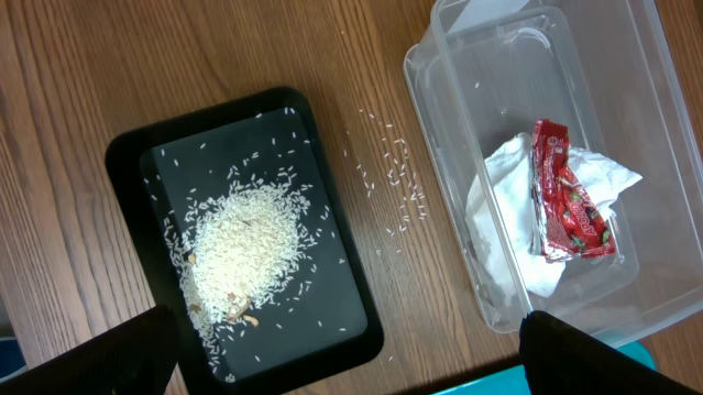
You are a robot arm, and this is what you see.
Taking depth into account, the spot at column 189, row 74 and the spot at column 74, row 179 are 15.1 centimetres apart.
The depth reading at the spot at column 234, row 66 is 35.8 centimetres.
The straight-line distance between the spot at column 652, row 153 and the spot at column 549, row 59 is 14.0 centimetres.
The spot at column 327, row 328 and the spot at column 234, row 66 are 28.3 centimetres apart.
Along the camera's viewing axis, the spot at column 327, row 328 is 37.0 centimetres out.
